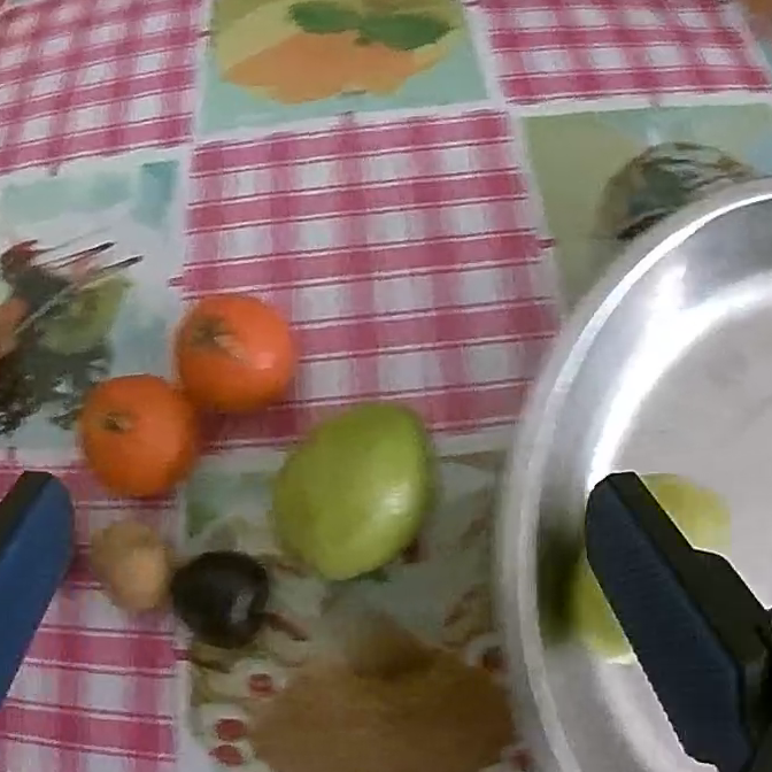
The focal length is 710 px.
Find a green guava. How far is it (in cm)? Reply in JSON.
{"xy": [354, 491], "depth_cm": 17.0}
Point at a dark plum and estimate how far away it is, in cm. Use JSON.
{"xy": [222, 594], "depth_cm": 17.4}
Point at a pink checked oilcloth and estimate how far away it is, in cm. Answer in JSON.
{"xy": [363, 213], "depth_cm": 24.7}
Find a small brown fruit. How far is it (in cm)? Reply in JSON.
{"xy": [133, 563], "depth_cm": 17.9}
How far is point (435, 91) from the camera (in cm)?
26.8
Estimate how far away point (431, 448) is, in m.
0.186
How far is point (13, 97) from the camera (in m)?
0.303
